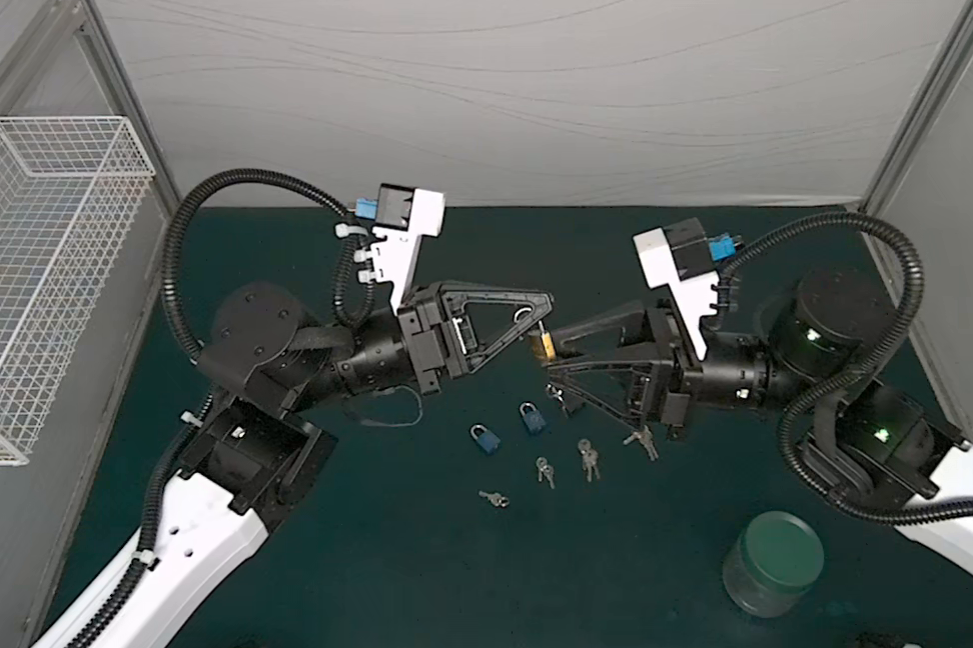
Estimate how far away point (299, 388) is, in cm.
49.2
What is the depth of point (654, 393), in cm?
50.5
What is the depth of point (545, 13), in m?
0.999
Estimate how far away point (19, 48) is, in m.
0.855
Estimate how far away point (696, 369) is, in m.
0.496
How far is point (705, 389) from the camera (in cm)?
52.0
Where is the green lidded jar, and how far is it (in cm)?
(779, 558), 76.7 cm
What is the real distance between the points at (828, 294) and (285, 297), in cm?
34.8
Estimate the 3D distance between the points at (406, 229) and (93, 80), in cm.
75.6
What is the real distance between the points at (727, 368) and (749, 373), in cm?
1.6
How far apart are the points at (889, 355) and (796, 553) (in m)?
0.402
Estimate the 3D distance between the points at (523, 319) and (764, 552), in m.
0.440
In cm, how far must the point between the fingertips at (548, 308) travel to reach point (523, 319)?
2.0
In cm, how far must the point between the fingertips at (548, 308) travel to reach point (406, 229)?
11.8
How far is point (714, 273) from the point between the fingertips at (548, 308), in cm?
12.1
